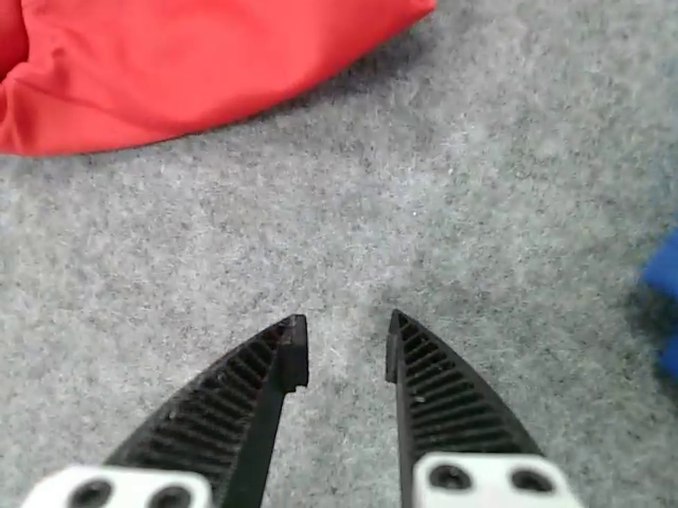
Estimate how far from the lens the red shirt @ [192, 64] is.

146 millimetres

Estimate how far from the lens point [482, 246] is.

149 millimetres

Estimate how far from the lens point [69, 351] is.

173 millimetres

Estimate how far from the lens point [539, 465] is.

76 millimetres

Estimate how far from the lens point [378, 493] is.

158 millimetres

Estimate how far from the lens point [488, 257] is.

150 millimetres

